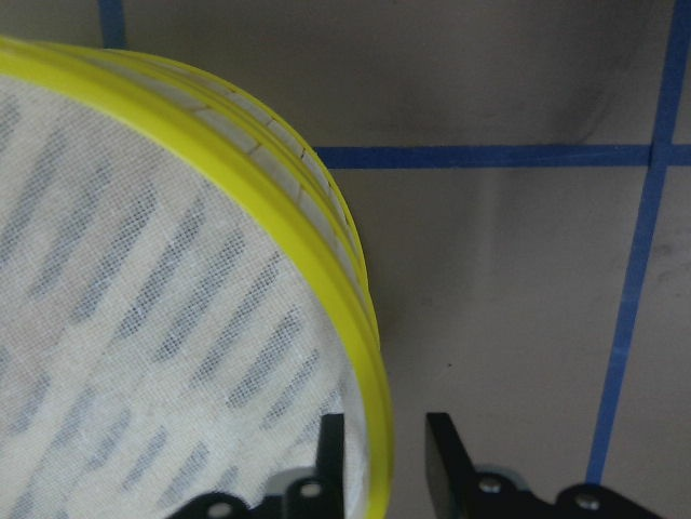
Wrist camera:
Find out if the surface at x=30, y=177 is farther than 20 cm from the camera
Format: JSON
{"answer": false}
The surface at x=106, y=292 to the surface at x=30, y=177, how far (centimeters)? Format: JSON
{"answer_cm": 3.8}
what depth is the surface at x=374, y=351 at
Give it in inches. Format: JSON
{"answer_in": 4.9}
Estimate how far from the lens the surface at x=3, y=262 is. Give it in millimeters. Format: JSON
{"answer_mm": 147}
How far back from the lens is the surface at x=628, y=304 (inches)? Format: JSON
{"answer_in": 10.1}
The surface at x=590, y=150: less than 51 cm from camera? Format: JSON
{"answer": true}
